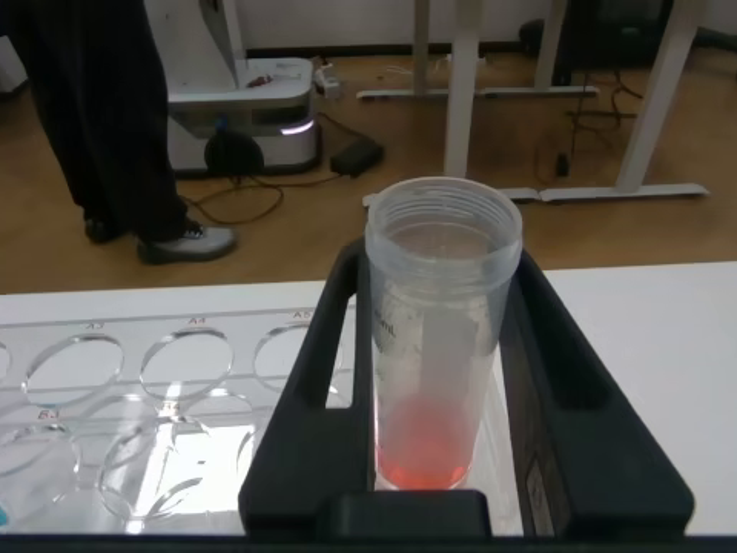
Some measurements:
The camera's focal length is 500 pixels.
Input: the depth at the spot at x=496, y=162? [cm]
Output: 187.2 cm.
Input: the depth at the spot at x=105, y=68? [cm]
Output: 107.5 cm.
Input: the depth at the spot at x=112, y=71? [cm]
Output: 108.2 cm.
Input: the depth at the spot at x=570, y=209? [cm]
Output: 160.9 cm.
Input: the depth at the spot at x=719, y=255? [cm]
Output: 140.7 cm.
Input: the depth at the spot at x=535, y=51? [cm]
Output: 277.2 cm.
